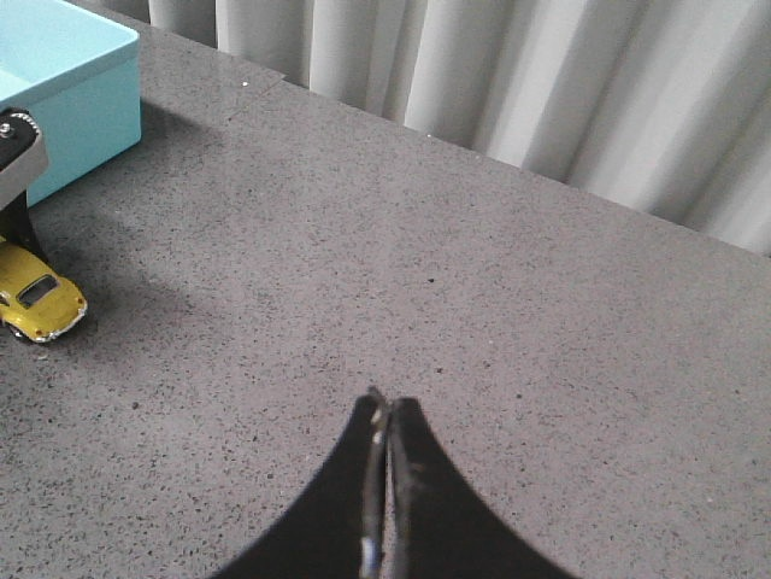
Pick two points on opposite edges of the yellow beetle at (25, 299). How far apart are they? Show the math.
Real span ≈ 4.5 cm
Endpoints: (7, 326), (48, 267)
Span in the image = √((48 − 7)² + (326 − 267)²) = 72 px
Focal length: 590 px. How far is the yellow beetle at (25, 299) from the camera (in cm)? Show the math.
Distance from the camera = focal length × real span ÷ span in the image = 590 × 4.5 ÷ 72 = 36.9 cm
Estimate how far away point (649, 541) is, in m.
0.367
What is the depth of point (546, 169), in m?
0.645
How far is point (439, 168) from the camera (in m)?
0.614
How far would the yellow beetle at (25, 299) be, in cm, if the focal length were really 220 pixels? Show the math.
Distance from the camera = focal length × real span ÷ span in the image = 220 × 4.5 ÷ 72 = 13.8 cm
